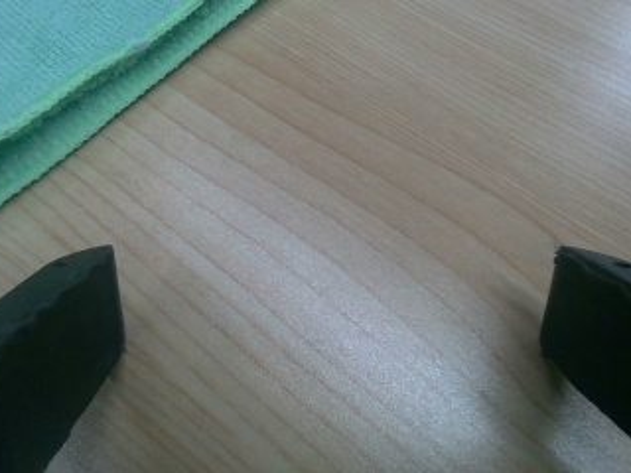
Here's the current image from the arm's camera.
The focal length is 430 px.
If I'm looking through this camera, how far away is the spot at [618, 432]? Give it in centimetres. Close to 9 centimetres.
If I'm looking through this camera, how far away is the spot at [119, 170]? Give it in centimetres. Close to 11 centimetres.
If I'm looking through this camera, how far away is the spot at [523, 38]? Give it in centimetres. Close to 14 centimetres.
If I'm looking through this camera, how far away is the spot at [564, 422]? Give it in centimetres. Close to 9 centimetres.
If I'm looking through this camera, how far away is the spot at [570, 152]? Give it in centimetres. Close to 12 centimetres.
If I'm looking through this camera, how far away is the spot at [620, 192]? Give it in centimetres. Close to 12 centimetres.
